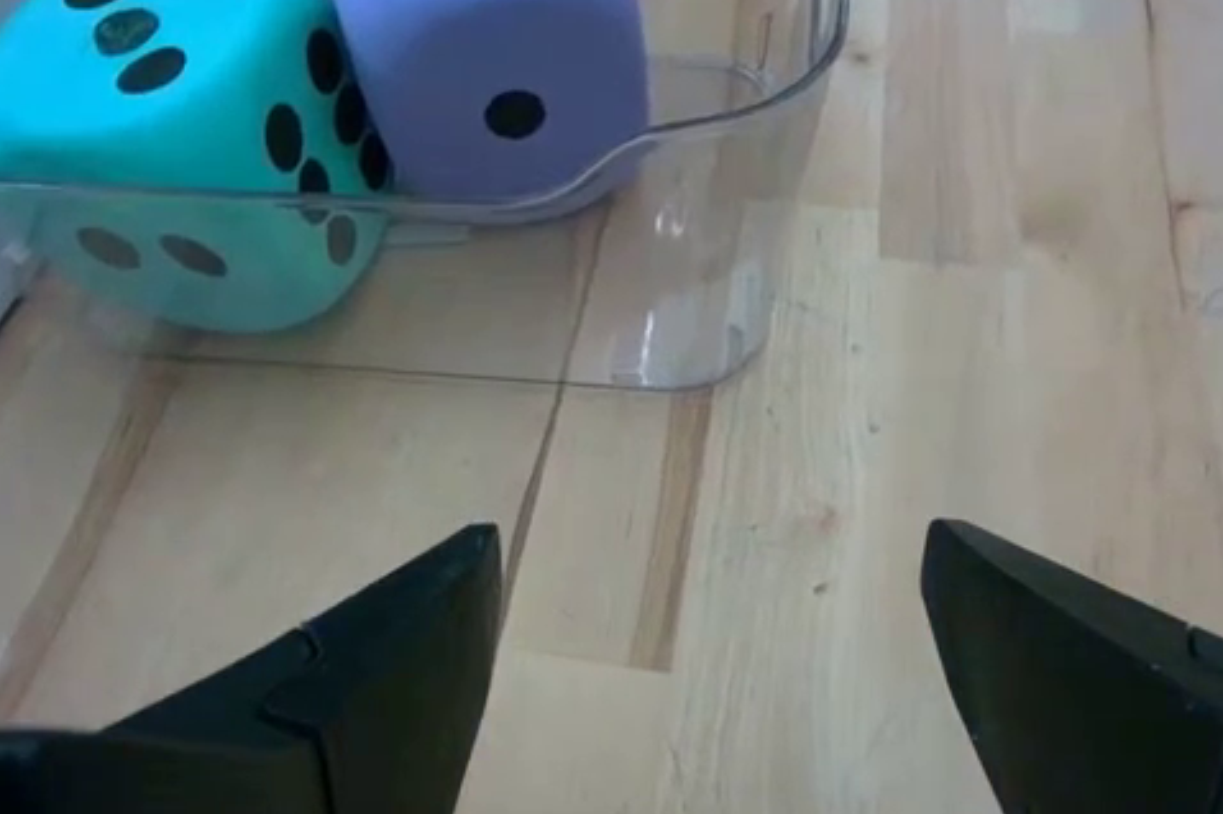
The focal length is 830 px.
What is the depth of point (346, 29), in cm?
21.7
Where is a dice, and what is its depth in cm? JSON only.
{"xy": [495, 39], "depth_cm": 21.7}
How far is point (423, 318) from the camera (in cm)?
26.0
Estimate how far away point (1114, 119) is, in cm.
28.0
